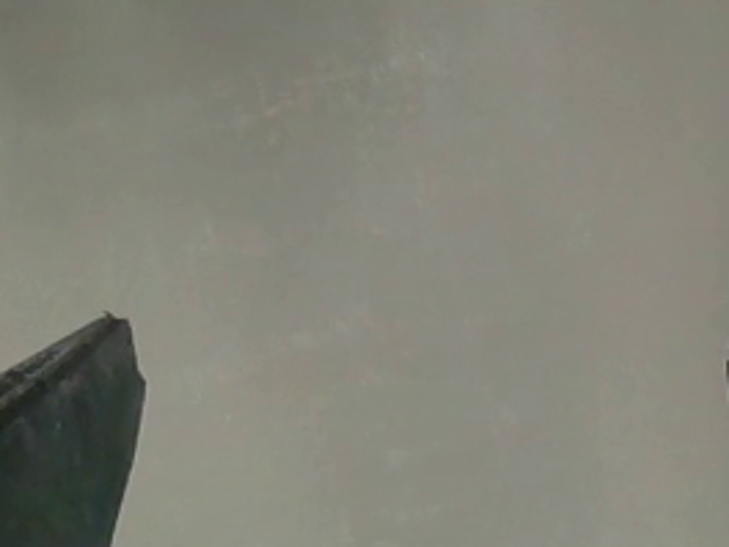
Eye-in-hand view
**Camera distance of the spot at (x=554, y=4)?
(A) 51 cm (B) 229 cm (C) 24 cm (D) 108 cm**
C

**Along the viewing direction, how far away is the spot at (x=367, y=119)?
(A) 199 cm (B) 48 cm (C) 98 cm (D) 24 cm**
D

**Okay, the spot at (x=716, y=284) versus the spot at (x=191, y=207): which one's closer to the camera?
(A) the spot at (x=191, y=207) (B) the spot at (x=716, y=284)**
A

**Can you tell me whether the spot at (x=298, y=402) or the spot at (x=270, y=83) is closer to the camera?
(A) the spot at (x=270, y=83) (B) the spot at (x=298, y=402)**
A

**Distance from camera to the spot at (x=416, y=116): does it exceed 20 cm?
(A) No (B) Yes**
B

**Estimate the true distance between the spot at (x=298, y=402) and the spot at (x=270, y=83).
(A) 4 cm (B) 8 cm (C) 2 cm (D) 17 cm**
B

